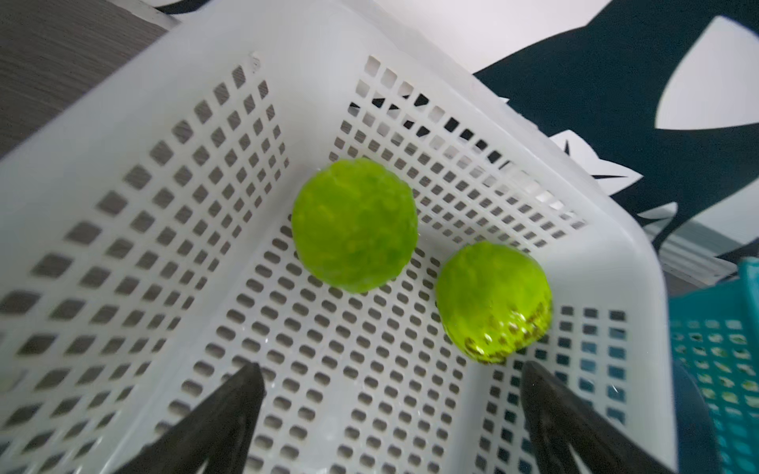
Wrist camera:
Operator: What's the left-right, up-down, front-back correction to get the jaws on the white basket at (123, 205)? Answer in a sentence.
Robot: Travel 0.089 meters to the left, 0.054 meters up and 0.021 meters forward.
